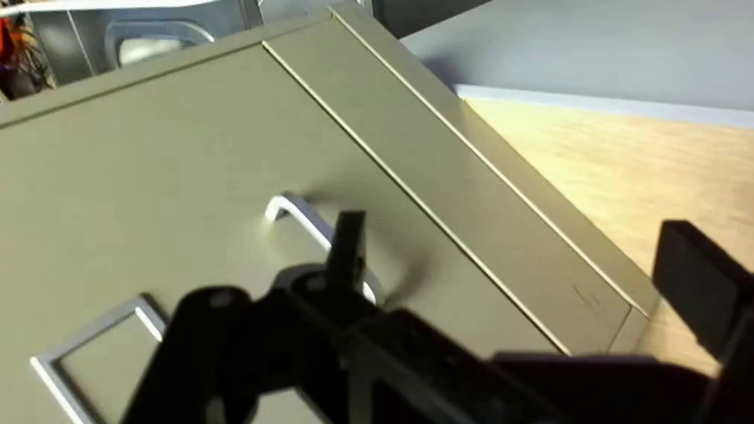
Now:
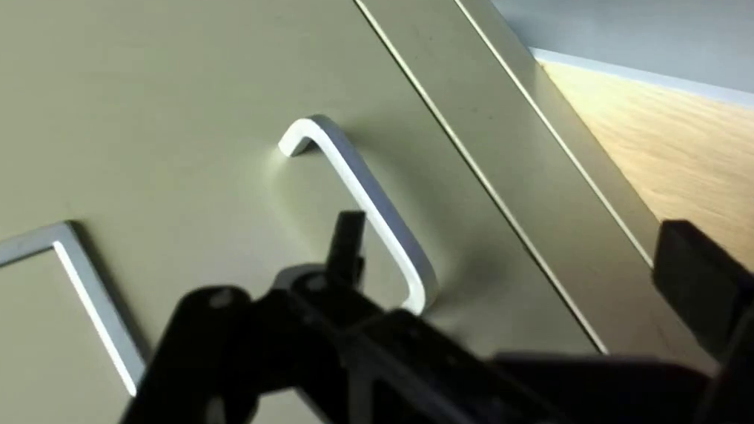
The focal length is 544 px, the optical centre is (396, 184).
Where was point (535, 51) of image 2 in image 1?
[459, 88]
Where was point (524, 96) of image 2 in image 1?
[454, 133]
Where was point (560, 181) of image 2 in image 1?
[486, 193]
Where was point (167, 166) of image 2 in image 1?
[194, 246]
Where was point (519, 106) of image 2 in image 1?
[447, 140]
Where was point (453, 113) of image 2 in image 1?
[393, 159]
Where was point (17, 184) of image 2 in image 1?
[106, 277]
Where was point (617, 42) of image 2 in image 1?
[529, 64]
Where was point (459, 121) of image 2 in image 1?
[398, 164]
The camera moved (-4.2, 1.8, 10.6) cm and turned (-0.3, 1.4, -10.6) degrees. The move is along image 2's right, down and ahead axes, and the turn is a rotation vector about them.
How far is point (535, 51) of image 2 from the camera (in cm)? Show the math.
In image 1: (459, 88)
Lens distortion: small
With the camera's turn undone = (459, 88) rotated by (0.3, -1.4, 10.6) degrees = (462, 97)
Disparity in x = 462 - 535 = -73 px
Pixels from centre = 462 - 396 = 66 px
Depth = (focal length * move right - pixels from centre * move ahead) / disparity = (544 * (-4.2) - 66 * 10.6) / (-73) = (-2284.8 - 699.6) / (-73) = -2984.4 / (-73) = 40.9 cm
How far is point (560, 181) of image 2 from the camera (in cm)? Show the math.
In image 1: (486, 193)
Lens distortion: small
With the camera's turn undone = (486, 193) rotated by (0.3, -1.4, 10.6) degrees = (470, 205)
Disparity in x = 470 - 560 = -90 px
Pixels from centre = 470 - 396 = 74 px
Depth = (focal length * move right - pixels from centre * move ahead) / disparity = (544 * (-4.2) - 74 * 10.6) / (-90) = (-2284.8 - 784.4) / (-90) = -3069.2 / (-90) = 34.1 cm
